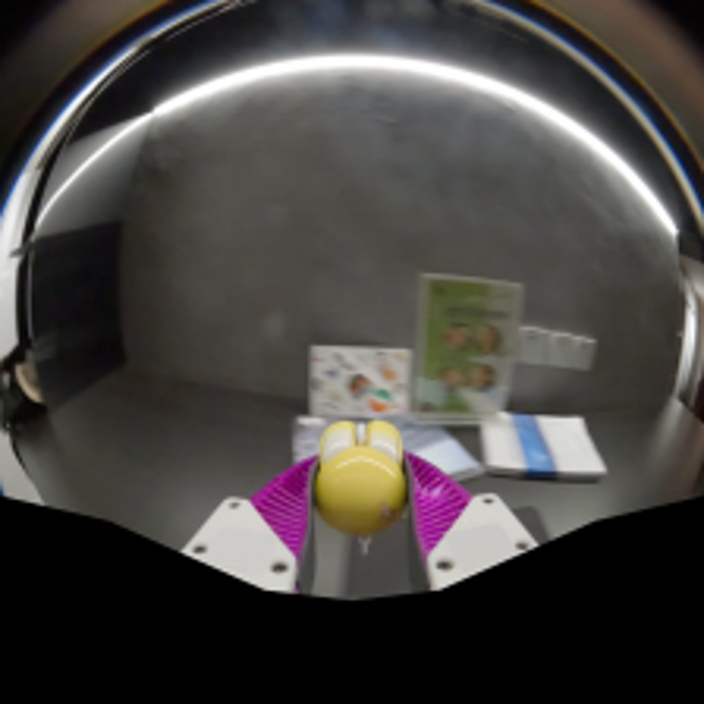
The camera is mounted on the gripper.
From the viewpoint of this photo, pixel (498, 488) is 0.376 metres away.
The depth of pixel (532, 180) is 0.470 metres.
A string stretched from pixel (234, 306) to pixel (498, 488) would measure 0.678 metres.
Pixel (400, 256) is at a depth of 0.559 metres.
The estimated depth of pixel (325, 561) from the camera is 0.254 metres.
